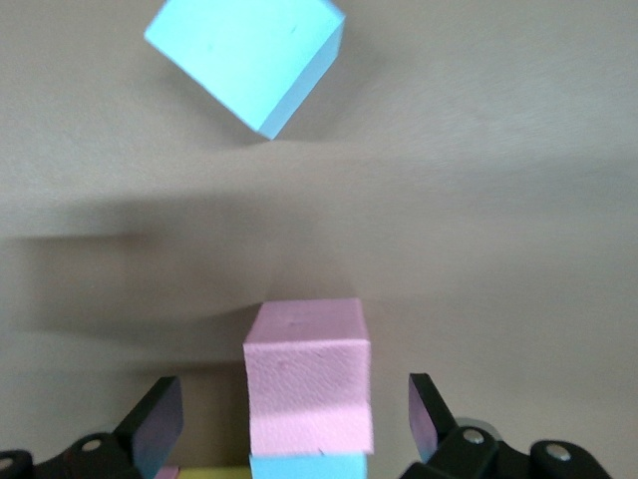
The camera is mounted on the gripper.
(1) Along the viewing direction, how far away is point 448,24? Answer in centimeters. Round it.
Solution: ~21 centimeters
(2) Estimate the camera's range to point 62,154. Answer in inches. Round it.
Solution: ~9 inches
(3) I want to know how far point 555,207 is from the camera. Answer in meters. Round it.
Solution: ~0.23 meters
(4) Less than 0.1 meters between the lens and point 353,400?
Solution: No
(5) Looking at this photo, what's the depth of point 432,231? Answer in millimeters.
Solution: ~234 millimeters
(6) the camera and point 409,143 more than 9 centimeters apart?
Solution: Yes
